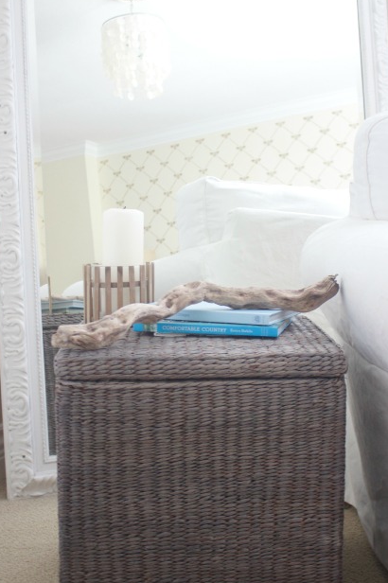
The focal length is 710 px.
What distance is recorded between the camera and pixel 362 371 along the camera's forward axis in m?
1.30

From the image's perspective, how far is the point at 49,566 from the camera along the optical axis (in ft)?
4.57

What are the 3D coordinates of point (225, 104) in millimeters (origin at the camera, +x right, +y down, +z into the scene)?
(91, -539, 2028)

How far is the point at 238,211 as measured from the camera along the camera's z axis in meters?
1.88

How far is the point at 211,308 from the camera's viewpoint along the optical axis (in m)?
1.25

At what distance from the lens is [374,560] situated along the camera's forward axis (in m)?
1.36

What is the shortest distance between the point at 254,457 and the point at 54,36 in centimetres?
133

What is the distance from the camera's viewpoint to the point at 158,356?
3.45ft

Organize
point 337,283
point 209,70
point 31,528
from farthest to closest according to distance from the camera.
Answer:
point 209,70 > point 31,528 > point 337,283

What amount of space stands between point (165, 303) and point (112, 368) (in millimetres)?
214

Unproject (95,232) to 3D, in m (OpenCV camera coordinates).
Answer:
(-0.27, -0.16, 1.95)

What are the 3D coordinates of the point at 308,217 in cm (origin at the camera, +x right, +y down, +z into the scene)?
(30, -20, 187)

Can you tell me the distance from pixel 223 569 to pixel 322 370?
1.11ft

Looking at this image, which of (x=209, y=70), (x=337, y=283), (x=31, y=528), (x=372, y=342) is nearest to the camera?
(x=372, y=342)

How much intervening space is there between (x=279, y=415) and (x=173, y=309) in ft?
0.88

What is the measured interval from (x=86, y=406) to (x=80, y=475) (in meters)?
0.11

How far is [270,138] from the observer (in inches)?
80.5

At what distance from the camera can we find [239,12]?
2.05 m

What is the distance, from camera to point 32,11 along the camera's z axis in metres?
1.86

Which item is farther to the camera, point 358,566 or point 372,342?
point 358,566

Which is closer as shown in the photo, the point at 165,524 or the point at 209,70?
the point at 165,524

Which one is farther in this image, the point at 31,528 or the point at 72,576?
the point at 31,528

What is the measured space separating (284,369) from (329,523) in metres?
0.25
